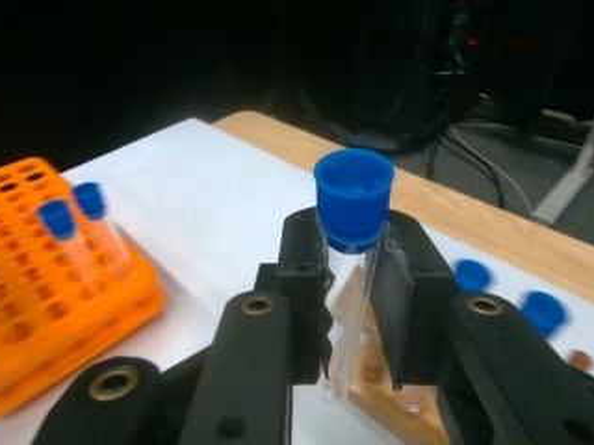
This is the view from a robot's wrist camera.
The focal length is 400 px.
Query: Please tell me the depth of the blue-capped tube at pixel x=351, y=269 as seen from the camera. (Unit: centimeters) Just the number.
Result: 8.2
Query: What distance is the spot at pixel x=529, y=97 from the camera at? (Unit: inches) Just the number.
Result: 57.9
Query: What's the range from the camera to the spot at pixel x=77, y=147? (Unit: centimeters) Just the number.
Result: 107.5
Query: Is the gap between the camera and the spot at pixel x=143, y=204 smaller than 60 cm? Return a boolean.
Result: true
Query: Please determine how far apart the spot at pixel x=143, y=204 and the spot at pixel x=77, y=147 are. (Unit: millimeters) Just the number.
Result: 799
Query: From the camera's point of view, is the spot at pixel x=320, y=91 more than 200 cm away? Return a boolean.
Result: false
